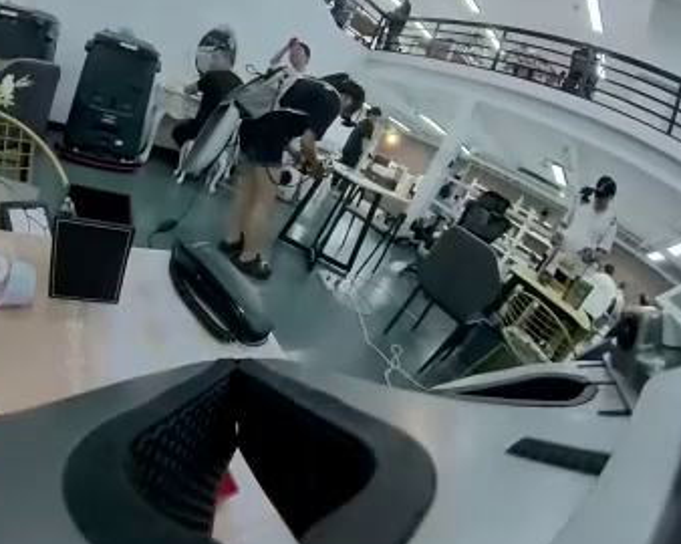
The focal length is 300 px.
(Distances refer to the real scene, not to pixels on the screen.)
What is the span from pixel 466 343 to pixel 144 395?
8.516 ft

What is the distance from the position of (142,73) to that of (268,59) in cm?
174.6

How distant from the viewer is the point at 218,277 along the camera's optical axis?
0.39m

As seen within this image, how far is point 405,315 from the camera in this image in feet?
8.14

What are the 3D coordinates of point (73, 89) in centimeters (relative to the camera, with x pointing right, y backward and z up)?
(-217.0, -158.1, 152.5)

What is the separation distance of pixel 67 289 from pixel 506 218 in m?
3.29

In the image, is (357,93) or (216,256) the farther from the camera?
(357,93)

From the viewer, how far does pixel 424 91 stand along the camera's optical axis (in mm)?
4553

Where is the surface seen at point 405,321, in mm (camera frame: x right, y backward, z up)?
(491, -2402, -368)

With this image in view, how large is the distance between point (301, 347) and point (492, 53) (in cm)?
533.2

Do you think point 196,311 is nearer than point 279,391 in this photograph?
No

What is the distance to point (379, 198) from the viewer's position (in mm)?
2282

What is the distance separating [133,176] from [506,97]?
4696 mm

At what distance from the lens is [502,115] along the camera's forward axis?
4203 millimetres

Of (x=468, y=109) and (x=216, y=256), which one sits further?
(x=468, y=109)

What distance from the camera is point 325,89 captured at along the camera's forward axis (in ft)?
4.64

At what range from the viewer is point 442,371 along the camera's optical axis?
2.08 meters

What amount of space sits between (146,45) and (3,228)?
212.3 cm

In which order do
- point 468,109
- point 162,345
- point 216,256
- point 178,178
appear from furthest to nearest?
1. point 468,109
2. point 178,178
3. point 216,256
4. point 162,345

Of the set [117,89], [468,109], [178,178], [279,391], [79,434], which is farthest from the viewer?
[468,109]

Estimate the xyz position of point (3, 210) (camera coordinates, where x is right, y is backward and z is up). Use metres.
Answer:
(-0.615, -0.328, 0.089)

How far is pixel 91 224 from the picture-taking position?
229mm

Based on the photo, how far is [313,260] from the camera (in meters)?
2.31
